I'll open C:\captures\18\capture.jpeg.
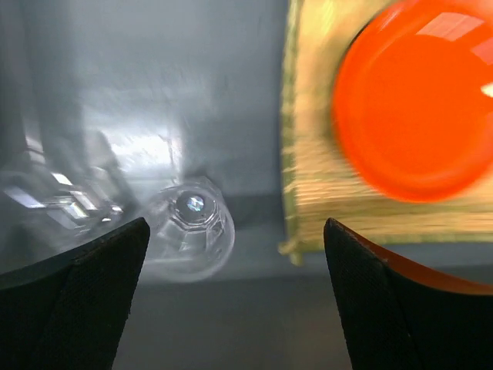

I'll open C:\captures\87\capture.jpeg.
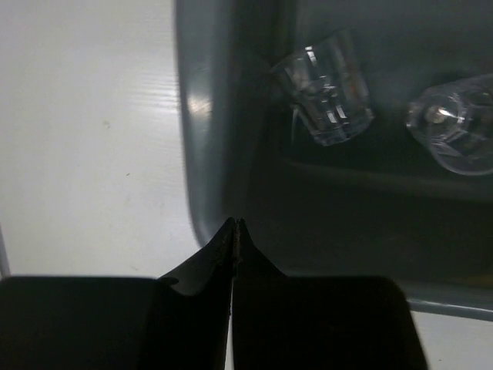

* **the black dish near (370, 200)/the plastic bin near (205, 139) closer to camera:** The plastic bin
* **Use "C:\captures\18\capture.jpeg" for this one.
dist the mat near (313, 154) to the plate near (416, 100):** 9.1 centimetres
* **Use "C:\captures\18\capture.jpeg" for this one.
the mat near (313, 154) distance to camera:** 25.1 centimetres
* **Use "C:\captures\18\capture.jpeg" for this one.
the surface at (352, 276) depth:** 10.6 centimetres
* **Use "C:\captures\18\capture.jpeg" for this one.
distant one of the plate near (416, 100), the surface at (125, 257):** The plate near (416, 100)
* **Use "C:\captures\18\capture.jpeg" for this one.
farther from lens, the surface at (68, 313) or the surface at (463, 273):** The surface at (463, 273)
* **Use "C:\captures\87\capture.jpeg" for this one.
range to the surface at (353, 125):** 26.9 centimetres
